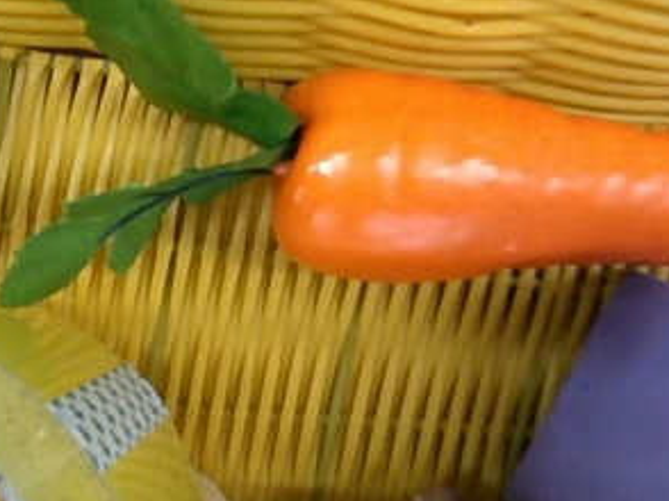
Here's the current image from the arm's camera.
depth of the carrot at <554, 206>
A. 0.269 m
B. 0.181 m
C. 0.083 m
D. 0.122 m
B. 0.181 m
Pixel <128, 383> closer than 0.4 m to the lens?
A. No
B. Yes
B. Yes
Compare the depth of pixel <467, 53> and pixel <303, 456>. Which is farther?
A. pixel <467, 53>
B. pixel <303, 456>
B. pixel <303, 456>
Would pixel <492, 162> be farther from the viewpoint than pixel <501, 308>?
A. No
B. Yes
A. No
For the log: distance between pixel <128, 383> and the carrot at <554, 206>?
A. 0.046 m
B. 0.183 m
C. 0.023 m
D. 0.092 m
D. 0.092 m
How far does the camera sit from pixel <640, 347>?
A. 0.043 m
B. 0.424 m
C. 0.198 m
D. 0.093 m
C. 0.198 m
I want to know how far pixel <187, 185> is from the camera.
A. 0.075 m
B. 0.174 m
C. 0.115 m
B. 0.174 m
